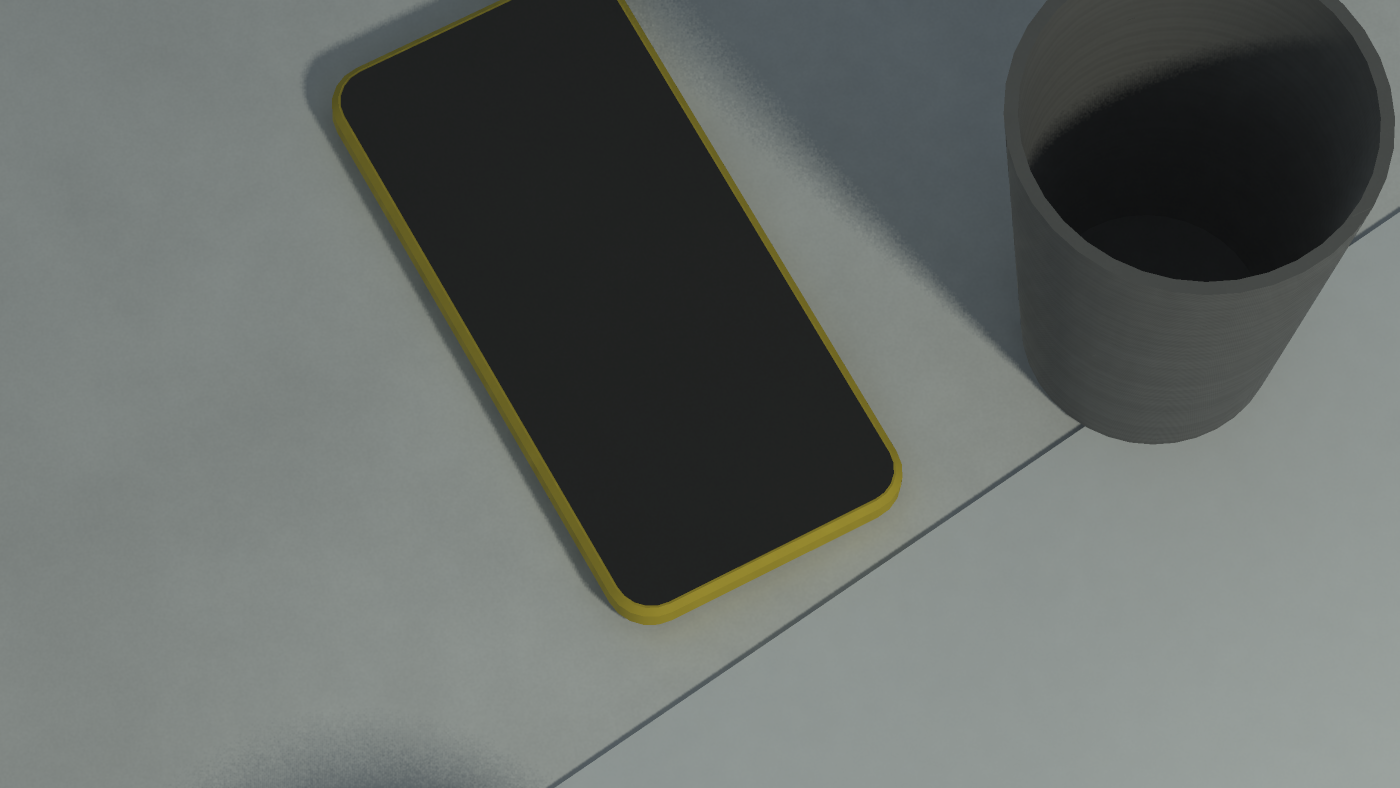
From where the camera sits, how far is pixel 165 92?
1.468 m

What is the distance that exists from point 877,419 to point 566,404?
69 mm

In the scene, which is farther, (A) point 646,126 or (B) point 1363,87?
(A) point 646,126

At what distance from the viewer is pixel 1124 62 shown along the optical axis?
1.400m

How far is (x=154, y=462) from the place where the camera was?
1432 mm

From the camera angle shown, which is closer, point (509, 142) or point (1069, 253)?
point (1069, 253)

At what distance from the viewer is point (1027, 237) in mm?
1368

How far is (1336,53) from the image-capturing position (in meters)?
1.370

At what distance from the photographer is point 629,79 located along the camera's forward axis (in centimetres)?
146.4

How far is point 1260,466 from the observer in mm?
1439

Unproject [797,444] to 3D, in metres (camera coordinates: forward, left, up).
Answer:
(1.430, -0.022, -0.011)

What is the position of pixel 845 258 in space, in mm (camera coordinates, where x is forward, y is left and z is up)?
(1457, -33, 31)

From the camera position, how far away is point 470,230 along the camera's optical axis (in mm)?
1448

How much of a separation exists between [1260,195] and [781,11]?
0.410 ft

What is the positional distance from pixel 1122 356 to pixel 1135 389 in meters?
0.021

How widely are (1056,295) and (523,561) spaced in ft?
0.453
